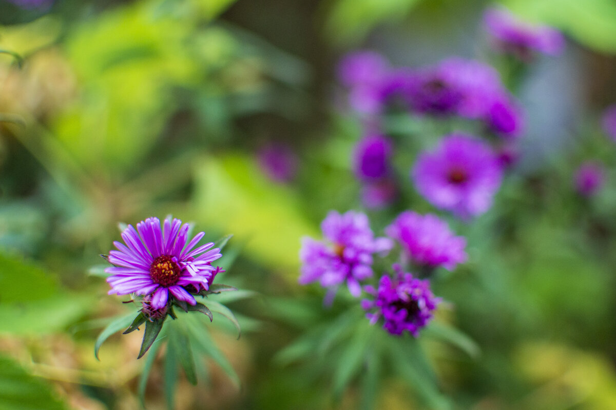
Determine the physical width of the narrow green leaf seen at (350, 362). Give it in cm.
0.8 centimetres
